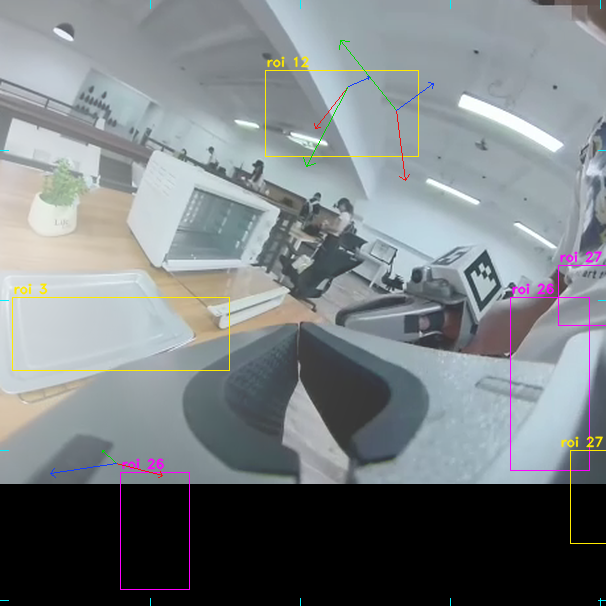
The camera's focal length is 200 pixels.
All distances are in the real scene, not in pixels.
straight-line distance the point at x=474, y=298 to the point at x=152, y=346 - 46 cm
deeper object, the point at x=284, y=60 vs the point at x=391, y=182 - The point at x=391, y=182
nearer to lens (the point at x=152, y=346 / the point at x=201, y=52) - The point at x=152, y=346
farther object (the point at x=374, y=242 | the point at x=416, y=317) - The point at x=374, y=242
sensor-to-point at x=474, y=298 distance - 17 cm
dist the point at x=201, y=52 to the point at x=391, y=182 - 565 cm
